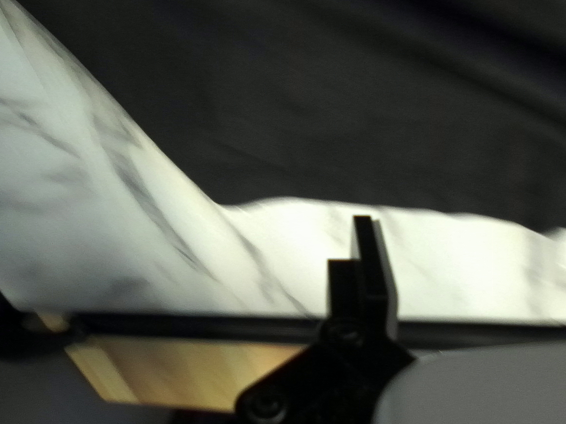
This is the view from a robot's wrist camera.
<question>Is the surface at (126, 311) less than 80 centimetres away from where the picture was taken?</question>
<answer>yes</answer>
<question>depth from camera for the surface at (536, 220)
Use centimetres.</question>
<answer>29.7 centimetres</answer>
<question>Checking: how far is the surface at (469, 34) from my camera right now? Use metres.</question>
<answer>0.250 metres</answer>
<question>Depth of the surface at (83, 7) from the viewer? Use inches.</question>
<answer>11.4 inches</answer>
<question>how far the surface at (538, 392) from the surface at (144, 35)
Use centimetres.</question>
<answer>27.4 centimetres</answer>
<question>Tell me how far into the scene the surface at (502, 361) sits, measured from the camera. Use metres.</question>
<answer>0.077 metres</answer>
